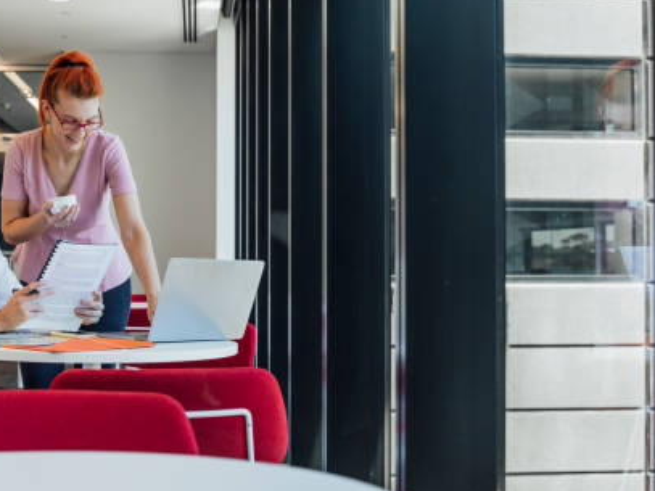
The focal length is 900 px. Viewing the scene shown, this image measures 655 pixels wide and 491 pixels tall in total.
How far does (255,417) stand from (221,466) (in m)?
1.28

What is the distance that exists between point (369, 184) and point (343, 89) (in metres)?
0.36

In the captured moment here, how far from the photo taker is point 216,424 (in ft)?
6.55

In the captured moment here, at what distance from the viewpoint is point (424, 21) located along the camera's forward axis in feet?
5.61

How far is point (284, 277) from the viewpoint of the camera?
3.97m

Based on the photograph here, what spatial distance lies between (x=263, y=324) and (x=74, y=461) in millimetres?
4430

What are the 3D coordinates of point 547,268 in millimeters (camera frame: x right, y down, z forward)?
(318, 32, 1330)

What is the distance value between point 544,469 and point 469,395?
0.32 metres

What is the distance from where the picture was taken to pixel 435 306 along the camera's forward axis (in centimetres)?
168

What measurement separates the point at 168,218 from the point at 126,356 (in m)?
7.75

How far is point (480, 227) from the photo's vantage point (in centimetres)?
162

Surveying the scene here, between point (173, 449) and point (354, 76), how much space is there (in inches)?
60.2

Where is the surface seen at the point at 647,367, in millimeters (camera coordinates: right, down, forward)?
(316, 121, 920)

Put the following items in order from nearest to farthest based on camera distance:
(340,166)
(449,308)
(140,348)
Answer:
(449,308) < (140,348) < (340,166)

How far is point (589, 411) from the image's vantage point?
114cm

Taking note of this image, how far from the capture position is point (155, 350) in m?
2.14

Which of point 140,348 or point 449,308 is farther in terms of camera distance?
point 140,348

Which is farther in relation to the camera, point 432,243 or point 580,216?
point 432,243

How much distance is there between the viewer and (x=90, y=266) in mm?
2309

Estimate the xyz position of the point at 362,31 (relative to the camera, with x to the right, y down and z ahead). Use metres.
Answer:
(0.10, -0.60, 2.51)

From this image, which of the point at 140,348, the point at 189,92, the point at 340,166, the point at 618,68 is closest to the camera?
the point at 618,68

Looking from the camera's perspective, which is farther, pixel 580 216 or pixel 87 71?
pixel 87 71

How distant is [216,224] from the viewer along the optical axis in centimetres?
886
